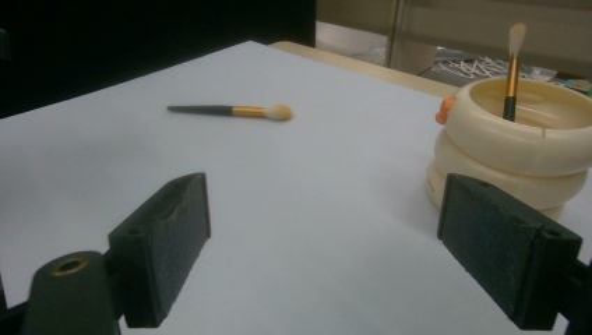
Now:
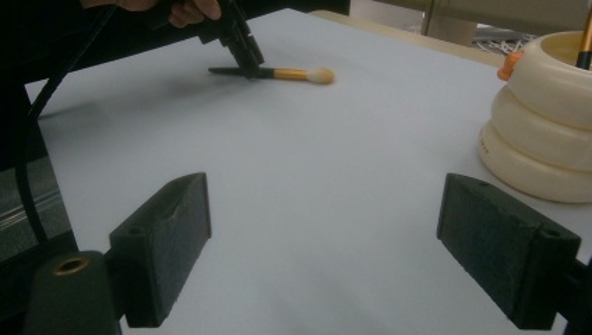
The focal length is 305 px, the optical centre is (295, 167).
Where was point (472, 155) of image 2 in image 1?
[421, 191]
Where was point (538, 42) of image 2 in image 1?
[468, 89]
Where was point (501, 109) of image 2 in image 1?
[442, 150]
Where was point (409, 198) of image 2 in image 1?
[361, 241]
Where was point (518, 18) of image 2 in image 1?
[472, 42]
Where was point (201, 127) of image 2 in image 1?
[156, 171]
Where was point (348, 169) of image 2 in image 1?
[302, 212]
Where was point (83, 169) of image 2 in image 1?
[24, 224]
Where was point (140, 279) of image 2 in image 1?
on the gripper
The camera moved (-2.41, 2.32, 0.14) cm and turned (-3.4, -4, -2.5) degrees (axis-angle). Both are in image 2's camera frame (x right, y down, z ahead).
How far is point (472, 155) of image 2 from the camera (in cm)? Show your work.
Match in image 1: (421, 191)
Lens distortion: small
Without the rotation = (421, 191) rotated by (3.4, 4, 2.5) degrees = (445, 179)
Disparity in x = 445 - 472 = -27 px
Pixels from centre = 445 - 295 = 150 px
Depth = (focal length * move right - pixels from centre * move ahead) / disparity = (305 * (-2.41) - 150 * 0.14) / (-27) = (-735.05 - 21) / (-27) = -756.05 / (-27) = 28.0 cm
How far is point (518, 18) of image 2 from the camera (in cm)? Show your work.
Match in image 1: (472, 42)
Lens distortion: small
Without the rotation = (472, 42) rotated by (3.4, 4, 2.5) degrees = (513, 23)
Disparity in x = 513 - 518 = -5 px, too small to triangulate
Estimated depth ~ 135.8 cm
